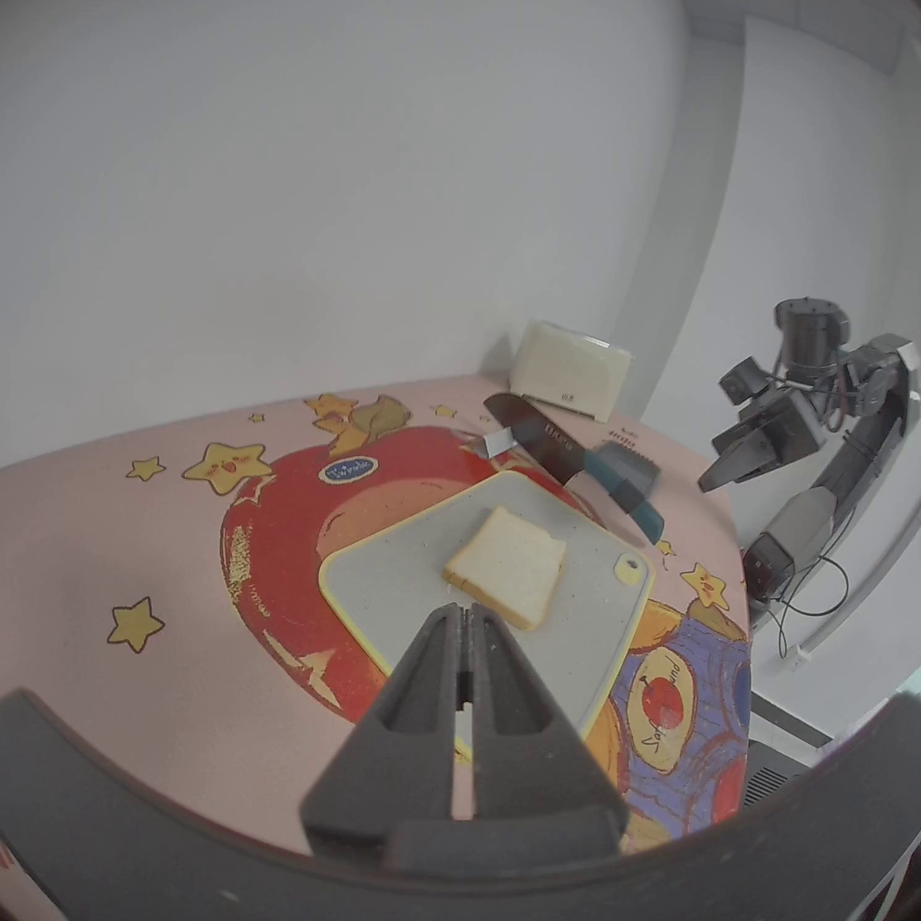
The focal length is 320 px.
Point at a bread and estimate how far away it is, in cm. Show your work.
Pixel: (509, 567)
Edges: (472, 538), (553, 593)
Apparent size = sqrt((553 - 472)^2 + (593 - 538)^2) = 98 px
True size ≈ 7.4 cm
Depth = focal length * true size / apparent size = 320 * 7.4 / 98 = 24.2 cm
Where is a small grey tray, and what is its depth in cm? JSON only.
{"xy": [382, 584], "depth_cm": 20.5}
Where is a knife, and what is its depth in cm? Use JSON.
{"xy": [559, 453], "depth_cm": 37.3}
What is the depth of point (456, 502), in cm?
30.4
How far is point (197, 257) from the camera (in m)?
0.234
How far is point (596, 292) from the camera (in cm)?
104.1
